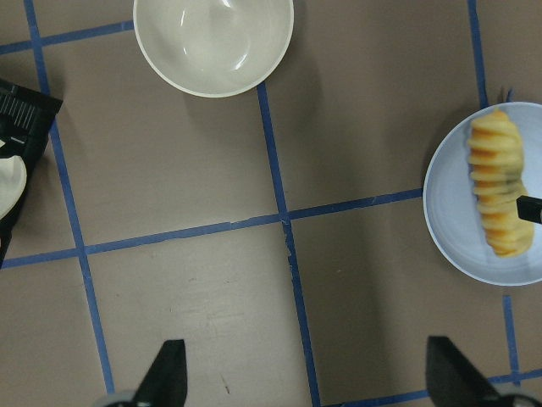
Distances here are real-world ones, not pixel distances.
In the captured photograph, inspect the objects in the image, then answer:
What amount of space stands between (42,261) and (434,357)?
45.8 centimetres

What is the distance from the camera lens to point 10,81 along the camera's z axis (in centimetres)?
44.0

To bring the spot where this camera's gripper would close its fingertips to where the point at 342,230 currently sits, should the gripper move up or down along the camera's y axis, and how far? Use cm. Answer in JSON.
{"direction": "up", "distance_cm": 2.7}

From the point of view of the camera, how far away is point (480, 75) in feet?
1.435

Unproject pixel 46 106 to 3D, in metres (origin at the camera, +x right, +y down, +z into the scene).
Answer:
(-0.254, -0.107, 0.433)

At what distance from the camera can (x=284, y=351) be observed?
0.467 metres

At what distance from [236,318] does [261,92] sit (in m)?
0.263

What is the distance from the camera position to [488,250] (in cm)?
45.3

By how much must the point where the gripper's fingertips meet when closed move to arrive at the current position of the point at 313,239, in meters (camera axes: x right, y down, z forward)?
(0.033, -0.016, 0.294)

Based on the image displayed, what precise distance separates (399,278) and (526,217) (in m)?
0.160

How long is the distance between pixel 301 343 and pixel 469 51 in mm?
385

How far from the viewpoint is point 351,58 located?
0.435 metres

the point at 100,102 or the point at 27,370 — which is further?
the point at 27,370

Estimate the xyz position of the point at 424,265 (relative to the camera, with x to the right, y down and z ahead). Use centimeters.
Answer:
(17.5, 7.4, 45.8)

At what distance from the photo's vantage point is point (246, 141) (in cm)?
44.4

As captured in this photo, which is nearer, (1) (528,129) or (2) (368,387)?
(1) (528,129)

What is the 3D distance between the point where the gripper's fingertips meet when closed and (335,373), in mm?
347

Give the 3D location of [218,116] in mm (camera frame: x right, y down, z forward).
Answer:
(-64, -97, 442)

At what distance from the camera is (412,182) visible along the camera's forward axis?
17.69 inches

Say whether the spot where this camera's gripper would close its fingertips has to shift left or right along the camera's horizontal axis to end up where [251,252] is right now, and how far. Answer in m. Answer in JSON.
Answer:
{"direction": "left", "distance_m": 0.039}

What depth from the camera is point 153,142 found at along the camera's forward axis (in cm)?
44.5

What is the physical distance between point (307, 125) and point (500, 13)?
0.245 meters

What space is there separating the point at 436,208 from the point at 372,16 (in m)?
0.224

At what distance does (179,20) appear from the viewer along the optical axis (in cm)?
42.7

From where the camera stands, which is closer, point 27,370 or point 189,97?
point 189,97
